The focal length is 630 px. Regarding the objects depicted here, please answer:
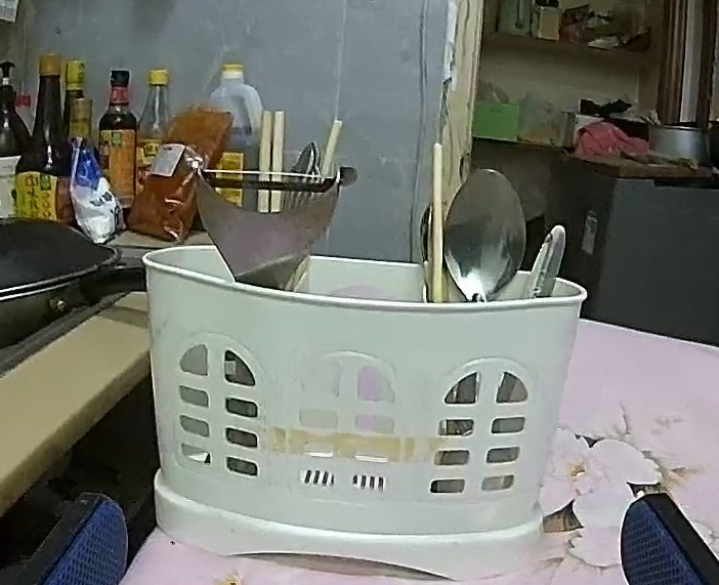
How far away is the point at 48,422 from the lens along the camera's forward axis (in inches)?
13.91

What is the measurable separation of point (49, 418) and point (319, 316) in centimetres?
23.2

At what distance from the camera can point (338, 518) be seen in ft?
0.837

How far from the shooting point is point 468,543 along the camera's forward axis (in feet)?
0.842

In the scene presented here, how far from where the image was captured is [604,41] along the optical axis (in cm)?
204.1

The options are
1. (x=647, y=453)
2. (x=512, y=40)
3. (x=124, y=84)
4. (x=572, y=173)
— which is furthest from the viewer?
(x=512, y=40)

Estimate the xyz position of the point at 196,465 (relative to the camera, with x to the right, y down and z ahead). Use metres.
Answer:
(-0.072, 0.076, 0.264)

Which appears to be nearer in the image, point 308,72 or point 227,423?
point 227,423

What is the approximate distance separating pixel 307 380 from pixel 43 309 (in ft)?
1.321

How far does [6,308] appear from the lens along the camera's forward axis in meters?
0.506

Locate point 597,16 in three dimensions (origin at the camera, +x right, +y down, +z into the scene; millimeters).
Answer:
(864, -1020, 2036)

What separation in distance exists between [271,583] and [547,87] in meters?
2.208

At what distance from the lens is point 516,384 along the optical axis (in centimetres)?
24.4

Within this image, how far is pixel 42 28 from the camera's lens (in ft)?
3.137

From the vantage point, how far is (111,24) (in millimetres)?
944

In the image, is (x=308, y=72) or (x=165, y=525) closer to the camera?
(x=165, y=525)

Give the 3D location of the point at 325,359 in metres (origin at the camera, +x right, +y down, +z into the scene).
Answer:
(-0.013, 0.025, 0.237)

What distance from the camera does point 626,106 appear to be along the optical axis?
6.694ft

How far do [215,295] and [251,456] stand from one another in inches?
2.71

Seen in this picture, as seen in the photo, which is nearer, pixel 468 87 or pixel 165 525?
pixel 165 525

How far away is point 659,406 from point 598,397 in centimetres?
5.0

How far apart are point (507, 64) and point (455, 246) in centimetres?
208.4

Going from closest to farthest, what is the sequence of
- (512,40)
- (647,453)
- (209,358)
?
(209,358) < (647,453) < (512,40)
